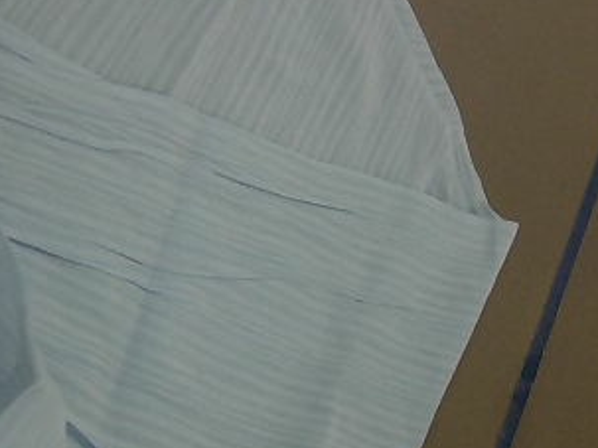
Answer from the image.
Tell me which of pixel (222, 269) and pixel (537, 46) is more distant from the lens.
Pixel (537, 46).
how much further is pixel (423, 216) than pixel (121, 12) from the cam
8.4 centimeters.
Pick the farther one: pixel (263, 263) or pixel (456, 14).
Pixel (456, 14).
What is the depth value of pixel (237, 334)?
33.9 centimeters.
